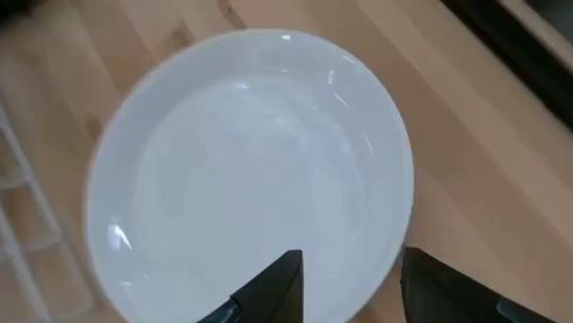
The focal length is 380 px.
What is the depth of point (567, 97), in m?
0.26
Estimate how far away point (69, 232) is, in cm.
31.8
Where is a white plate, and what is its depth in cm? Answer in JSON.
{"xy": [252, 166], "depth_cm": 28.7}
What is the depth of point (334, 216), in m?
0.27
